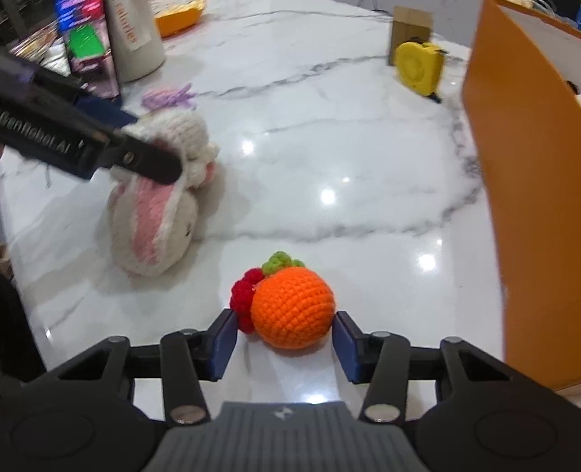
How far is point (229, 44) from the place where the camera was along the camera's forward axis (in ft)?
1.257

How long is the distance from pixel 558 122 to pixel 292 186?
0.594 feet

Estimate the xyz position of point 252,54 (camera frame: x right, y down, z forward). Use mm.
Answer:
(-46, -222, 360)

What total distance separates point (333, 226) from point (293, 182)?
0.158 ft

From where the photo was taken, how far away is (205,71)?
345 millimetres

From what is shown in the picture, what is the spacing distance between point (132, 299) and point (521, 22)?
39.8 cm

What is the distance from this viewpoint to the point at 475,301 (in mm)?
181

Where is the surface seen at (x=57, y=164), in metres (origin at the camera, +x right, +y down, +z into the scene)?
(-0.091, -0.028, 0.104)

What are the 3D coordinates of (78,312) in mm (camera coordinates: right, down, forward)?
(-150, 54, 196)

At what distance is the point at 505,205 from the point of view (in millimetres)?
188

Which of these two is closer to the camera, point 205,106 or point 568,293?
point 568,293

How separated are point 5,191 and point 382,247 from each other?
0.409 metres

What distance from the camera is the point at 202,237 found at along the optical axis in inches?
8.67

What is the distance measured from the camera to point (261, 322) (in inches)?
5.42

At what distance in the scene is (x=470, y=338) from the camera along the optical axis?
169 millimetres

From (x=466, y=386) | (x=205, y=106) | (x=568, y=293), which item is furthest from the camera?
(x=205, y=106)

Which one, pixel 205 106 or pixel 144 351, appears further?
pixel 205 106

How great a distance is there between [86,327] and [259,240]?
0.444 feet

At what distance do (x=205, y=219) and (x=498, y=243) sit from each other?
0.205 m

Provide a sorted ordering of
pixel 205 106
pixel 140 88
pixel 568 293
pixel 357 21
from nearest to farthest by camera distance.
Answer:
1. pixel 568 293
2. pixel 205 106
3. pixel 140 88
4. pixel 357 21

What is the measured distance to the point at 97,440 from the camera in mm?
43

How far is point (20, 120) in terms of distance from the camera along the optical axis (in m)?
0.087
